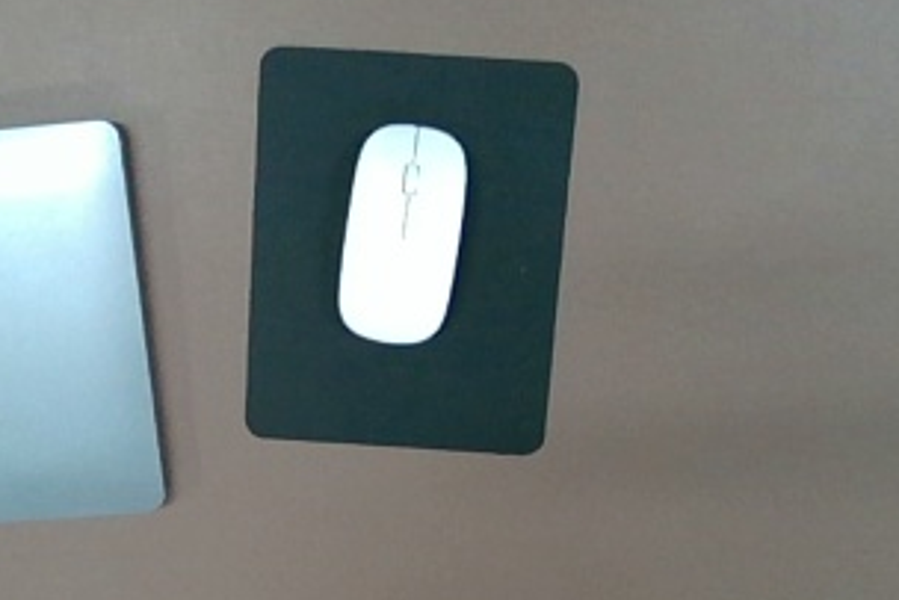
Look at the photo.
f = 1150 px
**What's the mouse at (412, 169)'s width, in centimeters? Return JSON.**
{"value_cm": 5.9}

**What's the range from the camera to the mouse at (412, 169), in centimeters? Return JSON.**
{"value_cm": 58.0}

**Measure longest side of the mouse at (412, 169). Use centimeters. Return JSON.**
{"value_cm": 11.4}

